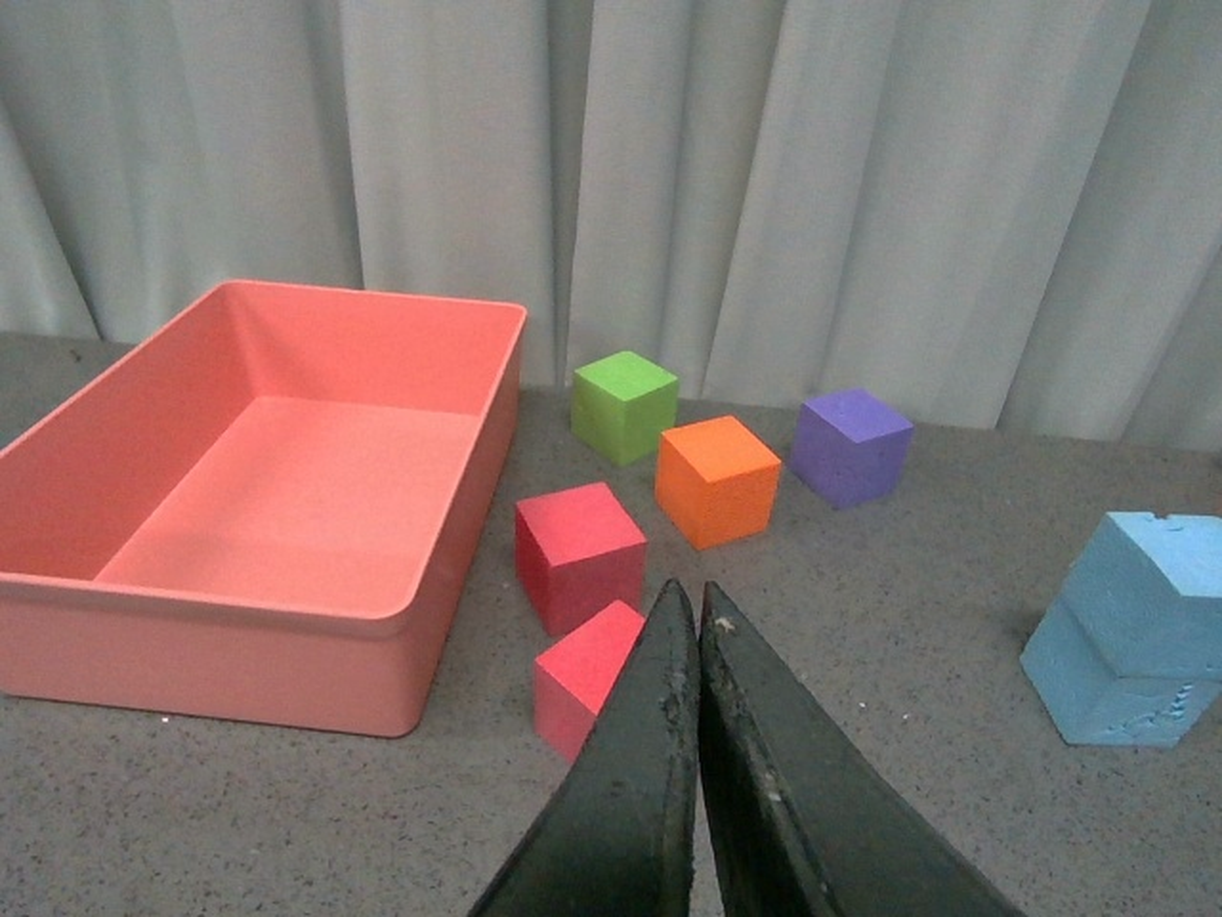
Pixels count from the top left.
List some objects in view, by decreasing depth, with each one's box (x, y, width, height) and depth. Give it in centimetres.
- gray curtain: [0, 0, 1222, 449], 57.4 cm
- green cube: [571, 352, 107, 114], 57.4 cm
- purple cube: [789, 388, 126, 120], 54.6 cm
- pink plastic bin: [0, 281, 525, 455], 53.3 cm
- orange cube: [655, 415, 126, 135], 49.0 cm
- red cube: [516, 481, 131, 155], 42.4 cm
- light blue cube: [1020, 598, 202, 149], 39.7 cm
- light blue cube: [1062, 512, 160, 168], 35.9 cm
- red cube: [535, 602, 110, 160], 35.6 cm

